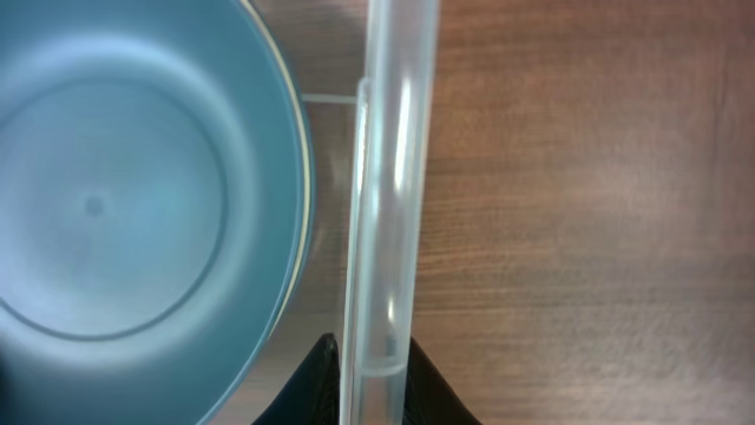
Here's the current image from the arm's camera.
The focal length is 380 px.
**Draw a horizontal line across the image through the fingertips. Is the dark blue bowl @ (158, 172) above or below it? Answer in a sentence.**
In the image, the dark blue bowl @ (158, 172) is above the fingertips.

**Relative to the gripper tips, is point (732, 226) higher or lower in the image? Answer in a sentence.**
Point (732, 226) is higher in the image.

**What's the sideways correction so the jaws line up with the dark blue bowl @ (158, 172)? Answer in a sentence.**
Seen from the wrist camera, the dark blue bowl is offset from the fingertips by 10.7cm left.

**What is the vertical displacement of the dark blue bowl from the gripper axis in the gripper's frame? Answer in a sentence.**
In the gripper's frame, the dark blue bowl sits relative to its pointing line, up or down, at 1.0cm up.

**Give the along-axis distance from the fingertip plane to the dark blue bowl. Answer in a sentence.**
Ignoring sideways offset, the dark blue bowl is ahead of the fingertips along the gripper's pointing direction by 10.6cm.

